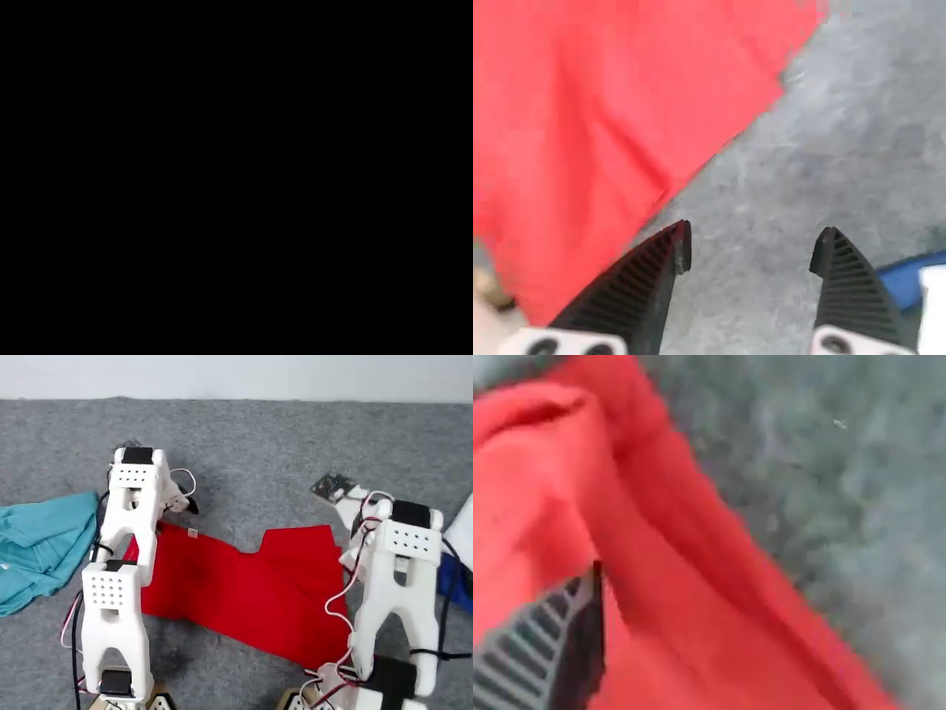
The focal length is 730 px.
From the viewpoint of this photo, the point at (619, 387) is 5.8 inches away.
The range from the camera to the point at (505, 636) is 4.2 inches.
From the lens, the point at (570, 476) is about 5.8 inches away.
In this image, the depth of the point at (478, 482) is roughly 5.8 inches.
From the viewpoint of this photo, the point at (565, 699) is 4.1 inches away.
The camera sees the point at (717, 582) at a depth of 6.6 inches.
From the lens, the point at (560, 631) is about 4.3 inches away.
